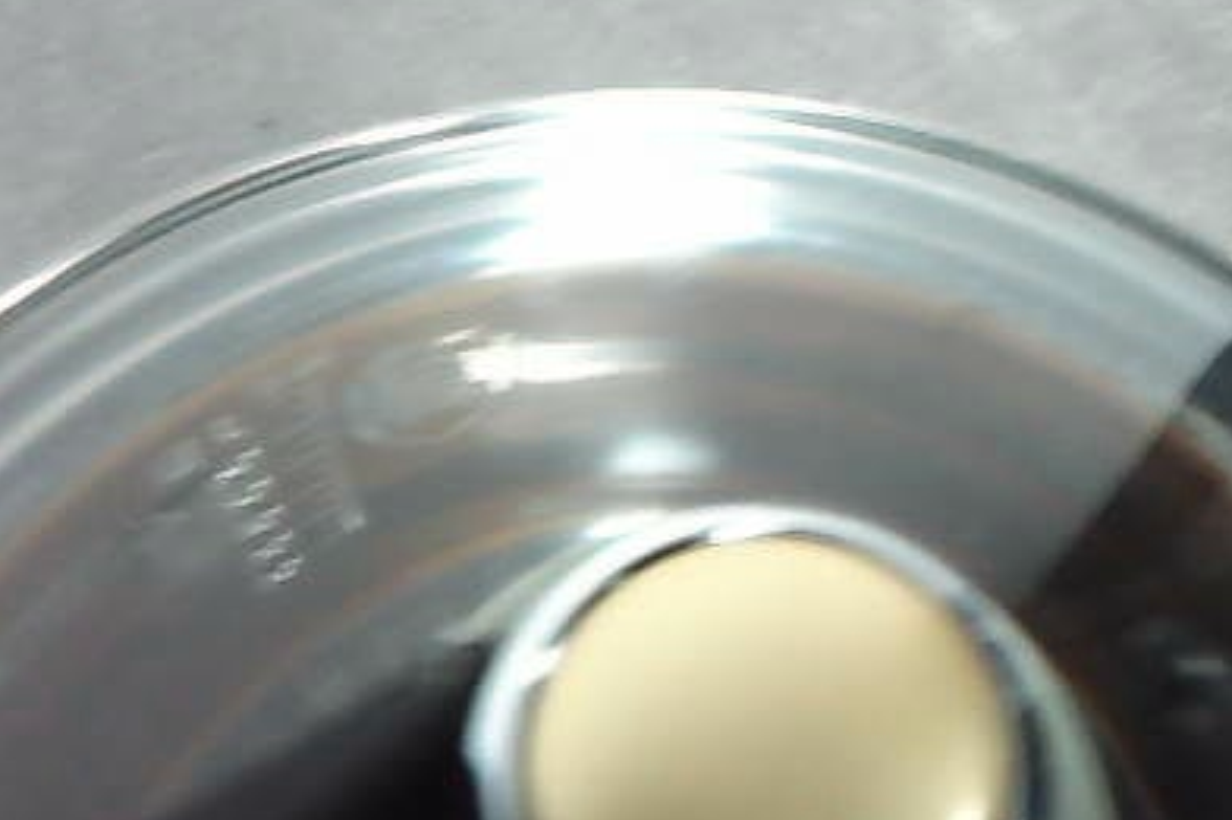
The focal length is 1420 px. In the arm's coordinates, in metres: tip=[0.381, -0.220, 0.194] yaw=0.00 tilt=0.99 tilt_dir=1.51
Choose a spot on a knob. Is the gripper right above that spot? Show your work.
Knob: pixel (771, 771)
Going straight down, the gripper lands at: (817, 673)
Error right in the image ≈ -0.005 m
Error up in the image ≈ -0.015 m
Image right, in the arm's axes = (cos(yaw), sin(yaw)) = (cos(0.00), sin(0.00)) = (1.000, 0.000)
Image up, in the arm's axes = (-sin(yaw), cos(yaw)) = (0.000, 1.000)
Move = error right × image right + error up × image up = -0.005 × (1.000, 0.000) + (-0.015) × (0.000, 1.000) = (-0.005, -0.015) m
New position = tip + move = (0.381, -0.220) + (-0.005, -0.015) = (0.376, -0.235) m
Distance to move = √((-0.005)² + (-0.015)²) = 0.016 m
Lined up (within 0.02 m)? 0.016 < 0.02, so yes
